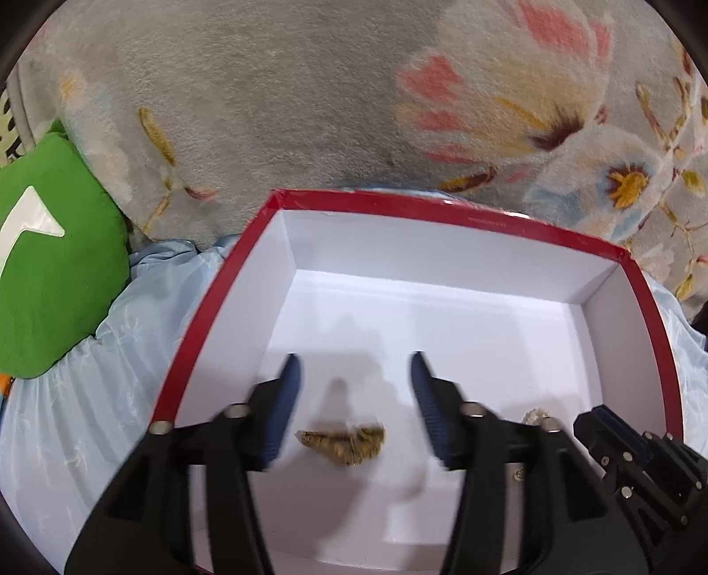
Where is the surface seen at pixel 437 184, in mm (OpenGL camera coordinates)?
(76, 93, -226)

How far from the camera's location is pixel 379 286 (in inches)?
9.65

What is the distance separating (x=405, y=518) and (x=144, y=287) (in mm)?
320

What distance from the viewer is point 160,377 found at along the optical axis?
180 millimetres

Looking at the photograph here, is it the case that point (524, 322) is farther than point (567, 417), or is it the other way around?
point (524, 322)

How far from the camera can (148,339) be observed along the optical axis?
194 millimetres

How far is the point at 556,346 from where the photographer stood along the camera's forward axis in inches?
7.80

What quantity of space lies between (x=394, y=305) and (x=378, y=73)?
0.615 feet

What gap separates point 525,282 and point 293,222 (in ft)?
0.701

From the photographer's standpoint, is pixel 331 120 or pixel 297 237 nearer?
pixel 331 120

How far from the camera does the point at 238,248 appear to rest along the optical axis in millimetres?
159

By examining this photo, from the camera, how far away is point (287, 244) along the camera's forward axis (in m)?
0.229

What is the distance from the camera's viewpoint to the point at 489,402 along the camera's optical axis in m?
0.175

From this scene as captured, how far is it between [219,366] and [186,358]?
0.098ft

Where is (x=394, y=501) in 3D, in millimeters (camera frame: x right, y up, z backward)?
(26, -140, -136)

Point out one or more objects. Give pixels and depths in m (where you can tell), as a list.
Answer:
- grey floral blanket [354,111]: 0.177 m
- green cushion [53,265]
- pearls [536,415]: 0.162 m
- gold chain [345,442]

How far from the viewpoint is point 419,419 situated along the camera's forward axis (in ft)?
0.563

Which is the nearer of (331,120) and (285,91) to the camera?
(285,91)
